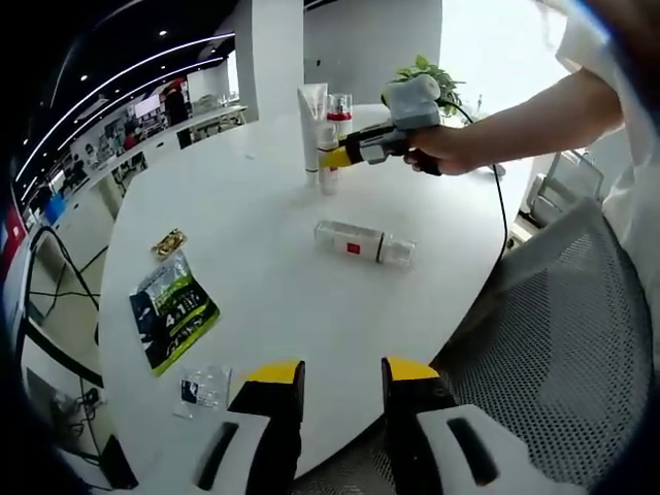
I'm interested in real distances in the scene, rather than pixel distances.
1. Compute the norm of the vector from the spot at pixel (444, 368) to the spot at pixel (357, 103). A rough figure will do.
It's about 320 centimetres.
2. Which is farther out, the spot at pixel (500, 326) or the spot at pixel (452, 182)?
I think the spot at pixel (452, 182).
3. I'm checking: the spot at pixel (357, 103) further than 500 centimetres from the camera? Reply YES or NO.
NO
4. How far is the spot at pixel (415, 204) from where the picture was taken? A rough figure will do.
I'd estimate 34 centimetres.
5. More than 10 centimetres between the camera and the spot at pixel (302, 334)? Reply YES or NO.
YES
